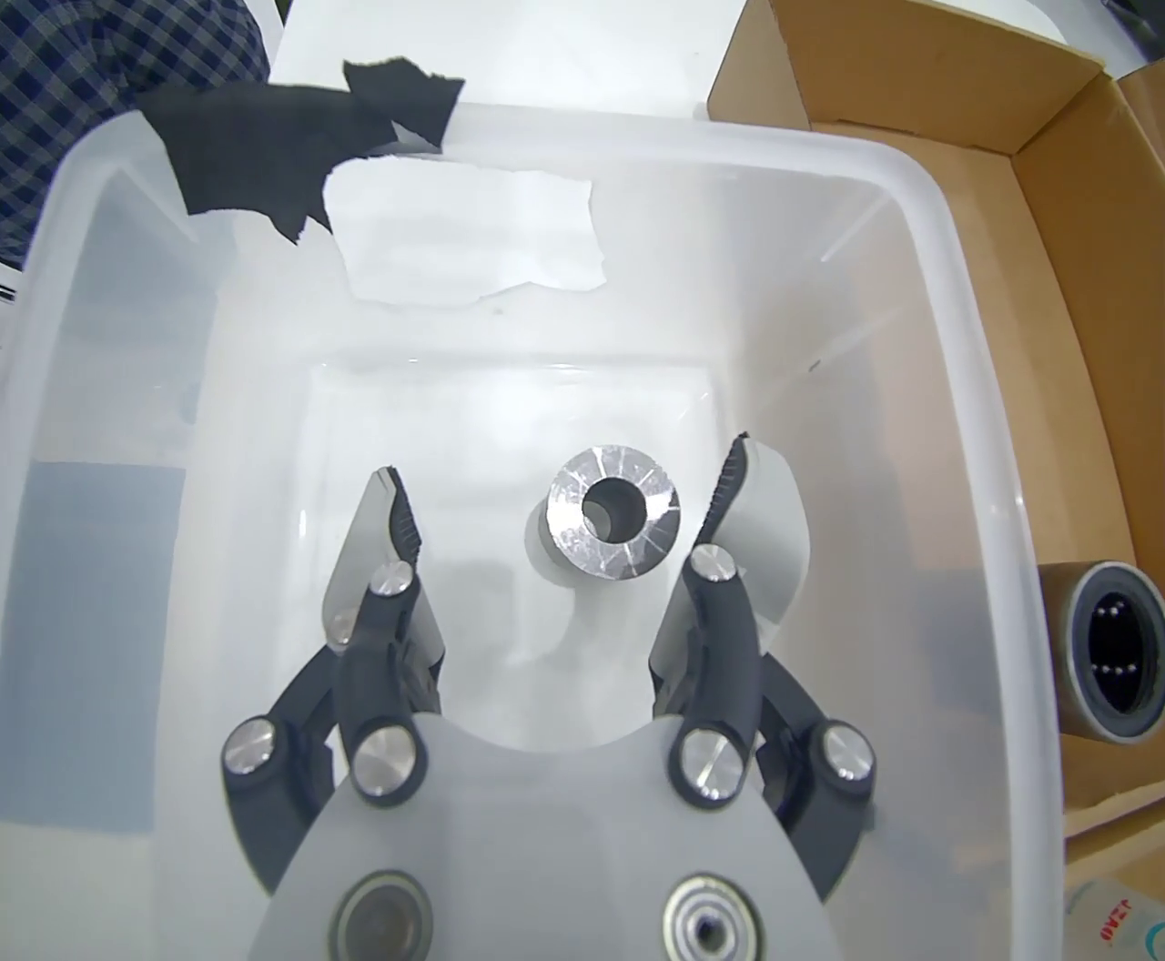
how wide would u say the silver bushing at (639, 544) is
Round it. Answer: 4 cm wide.
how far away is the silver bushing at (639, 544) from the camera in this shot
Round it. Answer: Roughly 12 cm.
